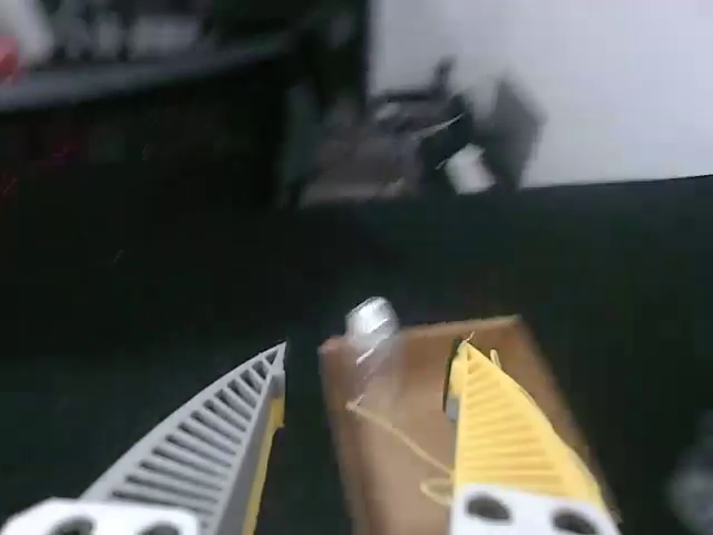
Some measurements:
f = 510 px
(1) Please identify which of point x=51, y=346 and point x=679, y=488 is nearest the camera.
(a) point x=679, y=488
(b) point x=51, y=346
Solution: a
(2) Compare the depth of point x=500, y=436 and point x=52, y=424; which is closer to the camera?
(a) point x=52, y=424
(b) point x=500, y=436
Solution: b
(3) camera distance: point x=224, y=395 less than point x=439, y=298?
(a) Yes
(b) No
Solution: a
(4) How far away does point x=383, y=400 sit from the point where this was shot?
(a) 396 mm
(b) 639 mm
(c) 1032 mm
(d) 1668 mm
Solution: a
